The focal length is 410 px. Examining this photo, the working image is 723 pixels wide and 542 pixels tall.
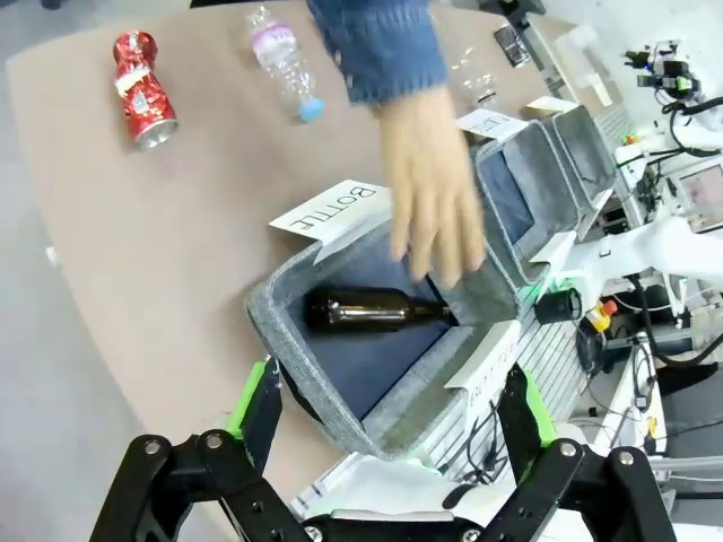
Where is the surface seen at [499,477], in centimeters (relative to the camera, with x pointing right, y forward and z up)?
(30.2, 78.7, -43.7)

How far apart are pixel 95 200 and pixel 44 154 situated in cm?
8.3

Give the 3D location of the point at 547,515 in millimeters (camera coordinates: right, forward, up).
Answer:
(40, 72, -52)

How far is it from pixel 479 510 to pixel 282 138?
52.4 cm

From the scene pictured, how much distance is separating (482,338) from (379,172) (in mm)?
271

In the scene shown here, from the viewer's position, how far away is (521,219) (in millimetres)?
754

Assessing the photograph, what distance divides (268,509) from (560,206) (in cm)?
81.1

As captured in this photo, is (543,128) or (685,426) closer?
(543,128)

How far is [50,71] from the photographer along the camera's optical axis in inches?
12.85

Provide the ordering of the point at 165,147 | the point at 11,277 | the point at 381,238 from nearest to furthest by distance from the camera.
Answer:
the point at 165,147 → the point at 381,238 → the point at 11,277

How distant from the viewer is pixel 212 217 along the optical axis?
42.3cm

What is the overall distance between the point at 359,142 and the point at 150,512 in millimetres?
544

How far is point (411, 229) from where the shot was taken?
1.215 ft

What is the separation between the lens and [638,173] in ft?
5.712

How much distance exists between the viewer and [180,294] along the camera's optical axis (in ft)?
1.273

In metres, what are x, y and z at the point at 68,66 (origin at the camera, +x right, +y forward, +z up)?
(-0.339, 0.340, 0.244)

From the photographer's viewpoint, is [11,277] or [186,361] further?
[11,277]

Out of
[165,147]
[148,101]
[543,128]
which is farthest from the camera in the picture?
[543,128]

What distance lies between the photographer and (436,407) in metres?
0.432

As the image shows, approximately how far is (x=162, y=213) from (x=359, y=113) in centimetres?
32.4

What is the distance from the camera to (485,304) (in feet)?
1.811

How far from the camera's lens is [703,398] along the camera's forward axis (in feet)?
7.517
